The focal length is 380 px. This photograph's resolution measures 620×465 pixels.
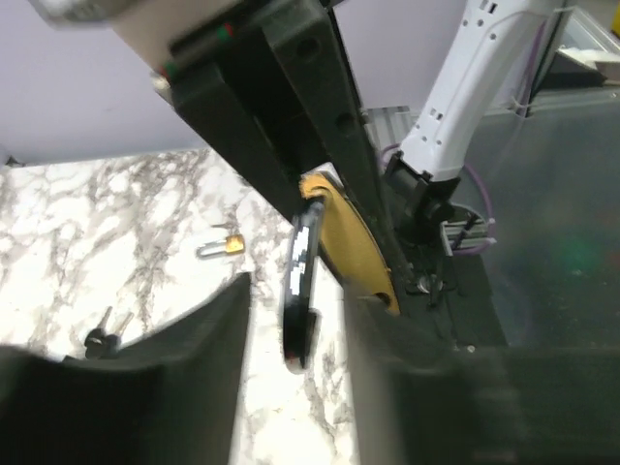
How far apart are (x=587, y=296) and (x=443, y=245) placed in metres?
0.19

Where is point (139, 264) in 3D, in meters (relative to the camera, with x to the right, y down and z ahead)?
(-0.270, 0.043, 0.587)

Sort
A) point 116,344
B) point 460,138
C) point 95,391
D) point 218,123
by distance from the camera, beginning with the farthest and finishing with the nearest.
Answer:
1. point 116,344
2. point 460,138
3. point 218,123
4. point 95,391

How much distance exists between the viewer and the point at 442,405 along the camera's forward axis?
0.03m

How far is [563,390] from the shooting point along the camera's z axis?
0.03 m

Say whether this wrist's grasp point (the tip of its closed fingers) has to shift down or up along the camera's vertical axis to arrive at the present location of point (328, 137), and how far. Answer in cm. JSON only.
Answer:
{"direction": "up", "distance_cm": 5.8}

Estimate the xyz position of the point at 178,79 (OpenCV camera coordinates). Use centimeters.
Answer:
(-4.8, -5.6, 13.5)

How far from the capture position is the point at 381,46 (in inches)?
25.17

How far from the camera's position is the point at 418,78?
69.1 centimetres

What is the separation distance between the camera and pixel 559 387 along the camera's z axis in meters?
0.03

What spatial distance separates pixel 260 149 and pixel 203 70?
0.04 m

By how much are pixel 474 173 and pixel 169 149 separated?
0.59 metres

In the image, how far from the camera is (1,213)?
684mm

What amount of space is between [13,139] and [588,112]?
3.713 ft

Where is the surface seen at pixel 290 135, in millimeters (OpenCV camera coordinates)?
(-10, -46, 173)

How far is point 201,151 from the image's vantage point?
2.407 feet

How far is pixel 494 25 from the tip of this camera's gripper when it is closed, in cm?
32.7

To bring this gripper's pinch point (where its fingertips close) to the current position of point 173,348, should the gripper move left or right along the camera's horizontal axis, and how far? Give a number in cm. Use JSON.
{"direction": "left", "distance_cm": 2.3}

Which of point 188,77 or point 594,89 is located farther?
point 594,89

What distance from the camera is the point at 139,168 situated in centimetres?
72.3

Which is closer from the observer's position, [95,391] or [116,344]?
[95,391]

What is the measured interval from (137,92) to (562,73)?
0.80 m

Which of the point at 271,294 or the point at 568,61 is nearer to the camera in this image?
the point at 271,294

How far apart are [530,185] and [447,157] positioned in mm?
277

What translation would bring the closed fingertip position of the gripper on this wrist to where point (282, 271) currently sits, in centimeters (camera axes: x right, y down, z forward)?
(-3.8, 3.2, 40.8)

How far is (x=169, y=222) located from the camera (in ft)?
2.08

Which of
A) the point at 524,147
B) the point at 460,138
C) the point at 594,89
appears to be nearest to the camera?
the point at 460,138
